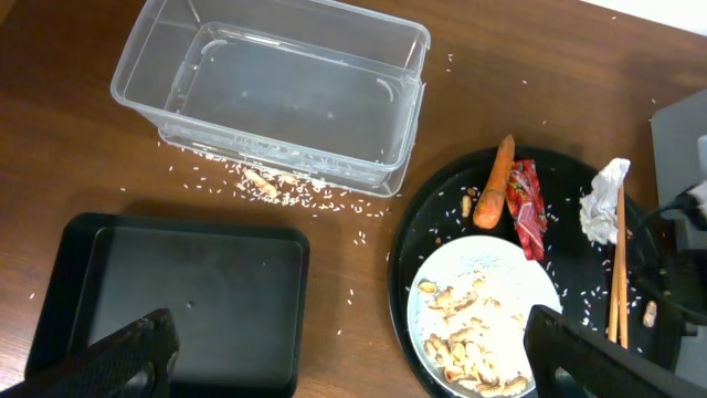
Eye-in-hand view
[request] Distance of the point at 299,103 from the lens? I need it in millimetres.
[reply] 484 millimetres
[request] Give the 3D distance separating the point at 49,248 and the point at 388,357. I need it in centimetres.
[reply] 41.5 centimetres
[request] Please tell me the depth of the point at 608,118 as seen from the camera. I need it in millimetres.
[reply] 528 millimetres
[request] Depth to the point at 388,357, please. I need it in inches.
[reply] 16.3 inches
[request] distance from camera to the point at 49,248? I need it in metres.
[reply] 0.414 metres
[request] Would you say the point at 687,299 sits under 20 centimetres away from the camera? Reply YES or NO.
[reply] NO
